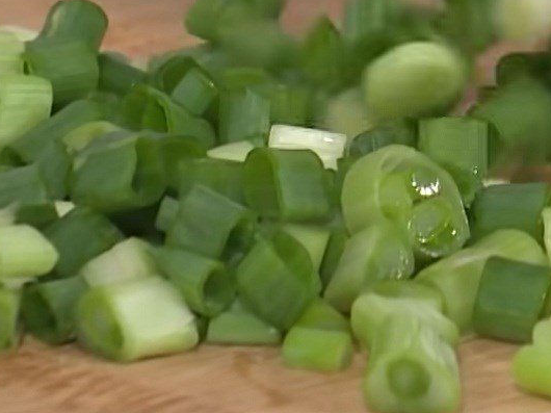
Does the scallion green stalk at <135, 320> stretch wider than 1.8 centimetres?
No
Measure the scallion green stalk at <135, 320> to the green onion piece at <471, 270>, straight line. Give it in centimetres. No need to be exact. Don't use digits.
Three centimetres
